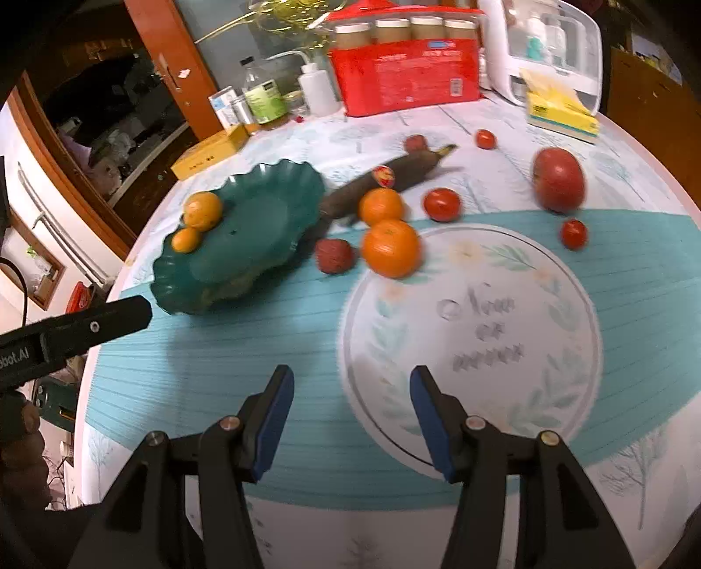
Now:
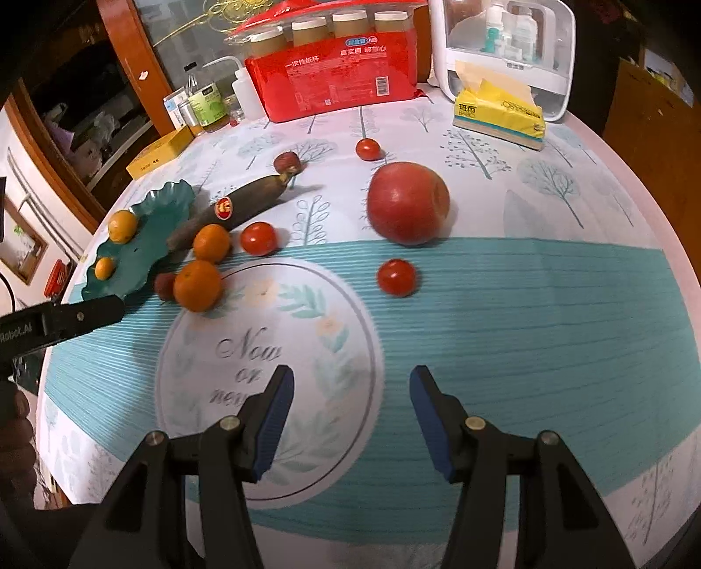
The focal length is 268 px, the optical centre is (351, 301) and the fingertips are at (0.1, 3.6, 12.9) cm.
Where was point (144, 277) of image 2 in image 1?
[284, 250]
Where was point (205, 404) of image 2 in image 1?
[446, 374]
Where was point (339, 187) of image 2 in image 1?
[477, 168]
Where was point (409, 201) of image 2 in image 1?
[573, 176]
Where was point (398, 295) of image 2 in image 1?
[579, 248]
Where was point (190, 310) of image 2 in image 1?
[384, 278]
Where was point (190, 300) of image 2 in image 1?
[399, 260]
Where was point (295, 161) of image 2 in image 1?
[426, 144]
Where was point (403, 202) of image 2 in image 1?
[567, 176]
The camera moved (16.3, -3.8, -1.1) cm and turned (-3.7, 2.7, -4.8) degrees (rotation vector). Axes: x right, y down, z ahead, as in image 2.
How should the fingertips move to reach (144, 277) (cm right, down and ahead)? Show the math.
In image 1: (284, 250)
Lens distortion: too large to triangulate
Depth by eye ≈ 22.7 cm
Right of the camera ≈ -22.6 cm
Down from the camera ≈ -2.6 cm
Offset = (right, down, depth) - fingertips = (-22.6, -2.6, 22.7) - (0.1, 3.6, 12.9) = (-22.7, -6.2, 9.8) cm
Would closing now pinch that exact spot? no
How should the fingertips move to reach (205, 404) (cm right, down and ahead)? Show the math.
In image 1: (446, 374)
Lens distortion: too large to triangulate
Depth by eye ≈ 17.5 cm
Right of the camera ≈ -11.4 cm
Down from the camera ≈ 8.0 cm
Offset = (right, down, depth) - fingertips = (-11.4, 8.0, 17.5) - (0.1, 3.6, 12.9) = (-11.5, 4.4, 4.6) cm
Would closing now pinch that exact spot? no
